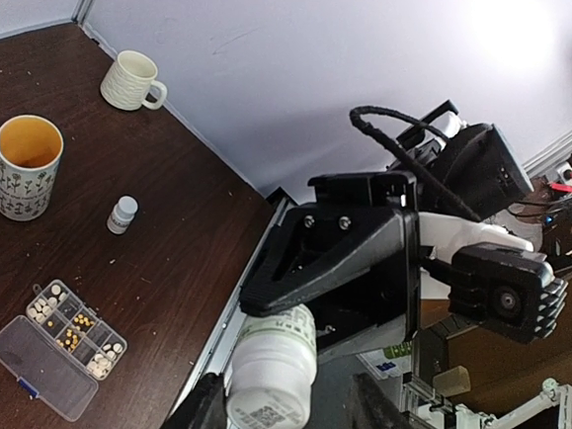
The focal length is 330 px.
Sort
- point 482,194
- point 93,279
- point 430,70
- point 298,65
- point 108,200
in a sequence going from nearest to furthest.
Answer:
point 482,194, point 93,279, point 108,200, point 430,70, point 298,65

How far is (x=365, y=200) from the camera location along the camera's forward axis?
6.83 inches

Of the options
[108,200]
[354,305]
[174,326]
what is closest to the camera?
[354,305]

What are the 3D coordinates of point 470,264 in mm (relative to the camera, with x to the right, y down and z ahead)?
(81, 22, 130)

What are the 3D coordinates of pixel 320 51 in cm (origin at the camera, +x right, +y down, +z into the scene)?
(7.0, -32.6, 61.3)

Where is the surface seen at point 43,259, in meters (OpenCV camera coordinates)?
(-0.320, 0.059, 0.358)

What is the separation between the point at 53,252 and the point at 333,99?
0.579m

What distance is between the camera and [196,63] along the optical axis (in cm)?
68.0

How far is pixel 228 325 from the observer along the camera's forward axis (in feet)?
1.670

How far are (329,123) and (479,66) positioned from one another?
341 millimetres

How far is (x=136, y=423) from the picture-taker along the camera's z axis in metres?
0.329

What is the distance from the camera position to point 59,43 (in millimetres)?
554

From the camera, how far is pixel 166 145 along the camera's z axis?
63.1cm

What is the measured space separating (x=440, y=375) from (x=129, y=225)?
8.508 feet

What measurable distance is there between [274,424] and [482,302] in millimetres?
102

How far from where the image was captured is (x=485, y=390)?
1.951m

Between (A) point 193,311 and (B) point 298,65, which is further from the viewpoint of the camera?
(B) point 298,65

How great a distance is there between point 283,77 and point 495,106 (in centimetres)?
45.1

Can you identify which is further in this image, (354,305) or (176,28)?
(176,28)

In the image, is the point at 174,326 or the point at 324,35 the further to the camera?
the point at 324,35

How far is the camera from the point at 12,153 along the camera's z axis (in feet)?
1.055

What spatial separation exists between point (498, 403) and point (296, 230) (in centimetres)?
260.1

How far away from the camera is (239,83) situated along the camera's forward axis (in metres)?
0.684
